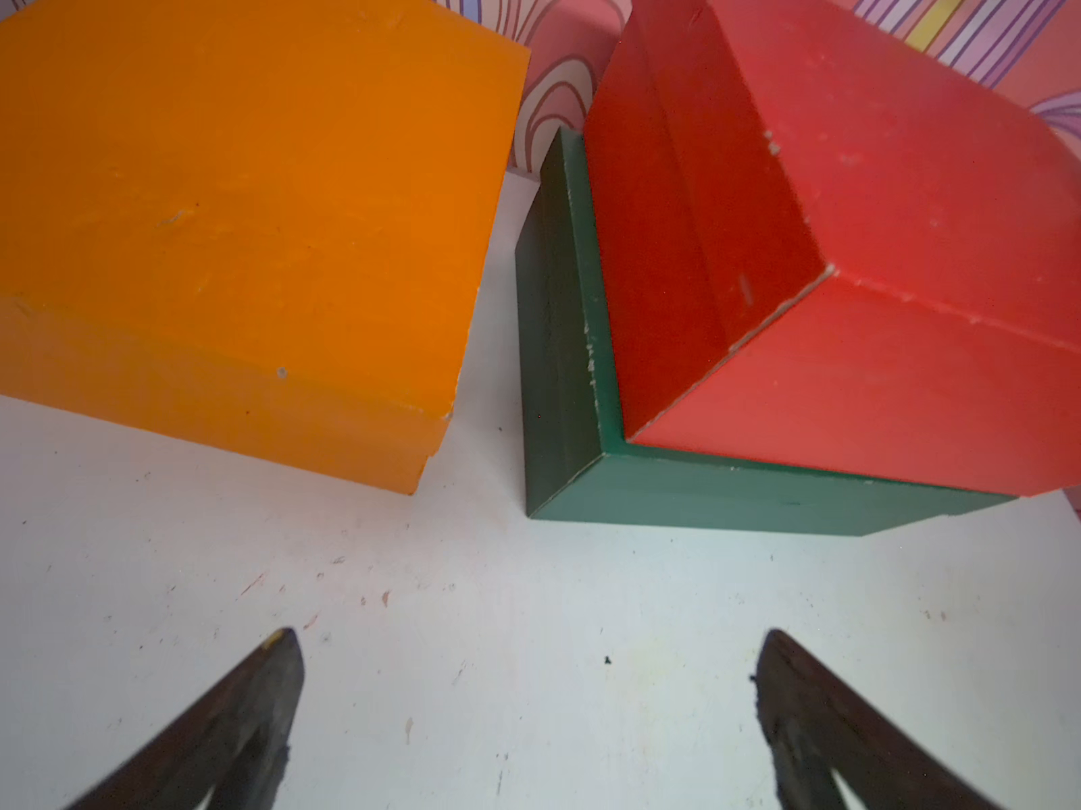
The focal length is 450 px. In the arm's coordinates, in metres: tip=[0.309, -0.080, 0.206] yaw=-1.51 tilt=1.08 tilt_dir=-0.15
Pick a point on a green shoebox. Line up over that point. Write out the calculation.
Green shoebox: pixel (597, 479)
Going straight down, the gripper lands at: (394, 688)
Offset right in the image ≈ 0.083 m
Offset up in the image ≈ 0.088 m
Image right, in the arm's axes = (cos(yaw), sin(yaw)) = (cos(-1.51), sin(-1.51)) = (0.061, -0.998)
Image up, in the arm's axes = (-sin(yaw), cos(yaw)) = (0.998, 0.061)
Move = offset right × image right + offset up × image up = 0.083 × (0.061, -0.998) + 0.088 × (0.998, 0.061) = (0.093, -0.077) m
Target = tip + move = (0.309, -0.080) + (0.093, -0.077) = (0.402, -0.157) m
Length of the move = √(0.093² + (-0.077)²) = 0.121 m
Already lined up (within 0.02 m)? 0.121 ≥ 0.02, so no
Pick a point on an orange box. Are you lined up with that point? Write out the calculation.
Orange box: pixel (183, 198)
Going straight down, the gripper lands at: (394, 688)
Offset right in the image ≈ -0.136 m
Offset up in the image ≈ 0.177 m
Image right, in the arm's axes = (cos(yaw), sin(yaw)) = (cos(-1.51), sin(-1.51)) = (0.061, -0.998)
Image up, in the arm's axes = (-sin(yaw), cos(yaw)) = (0.998, 0.061)
Move = offset right × image right + offset up × image up = -0.136 × (0.061, -0.998) + 0.177 × (0.998, 0.061) = (0.168, 0.147) m
Target = tip + move = (0.309, -0.080) + (0.168, 0.147) = (0.477, 0.067) m
Length of the move = √(0.168² + 0.147²) = 0.223 m
Lined up (within 0.02 m)? 0.223 ≥ 0.02, so no
